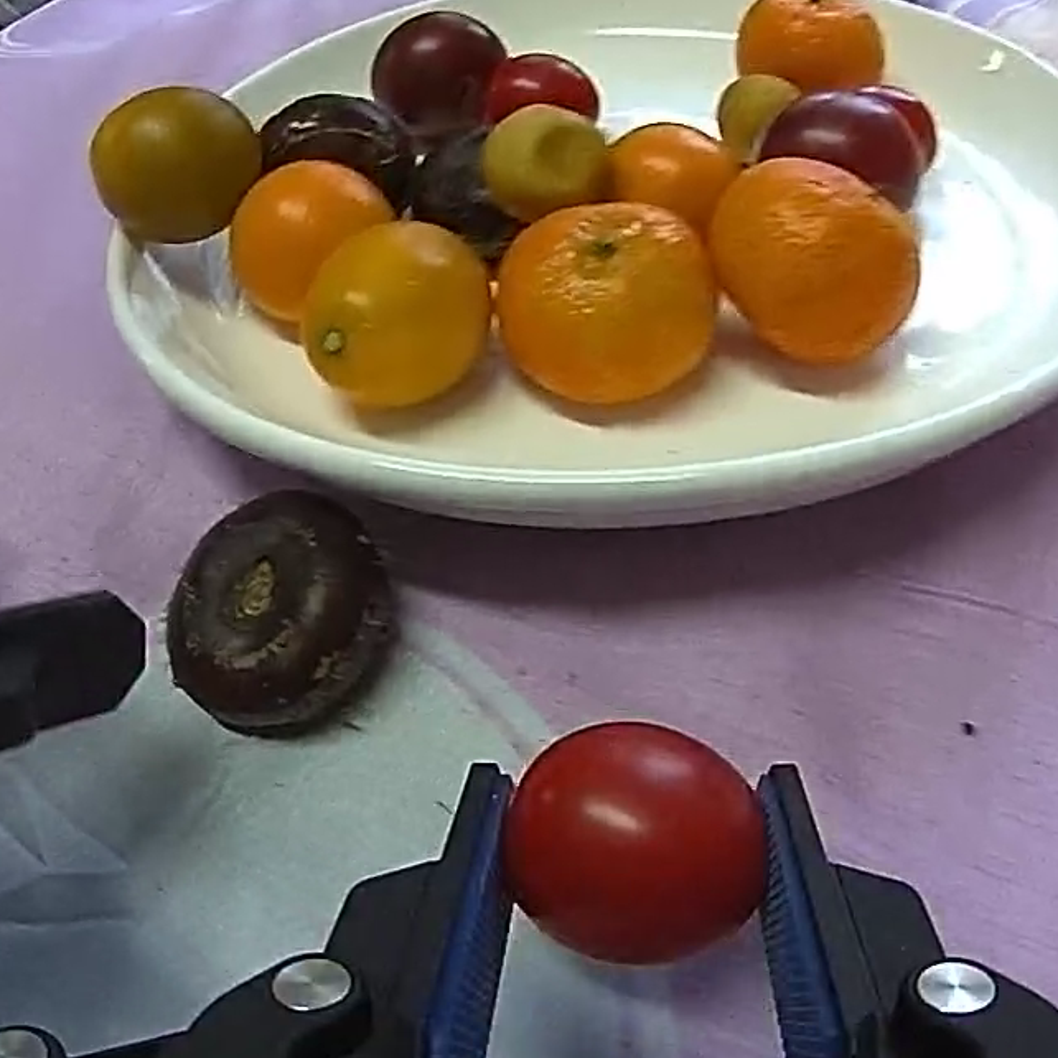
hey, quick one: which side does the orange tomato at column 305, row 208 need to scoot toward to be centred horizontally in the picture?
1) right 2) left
1
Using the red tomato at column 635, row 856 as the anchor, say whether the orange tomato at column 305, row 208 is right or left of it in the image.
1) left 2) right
1
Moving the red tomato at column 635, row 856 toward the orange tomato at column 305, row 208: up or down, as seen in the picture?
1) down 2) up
2
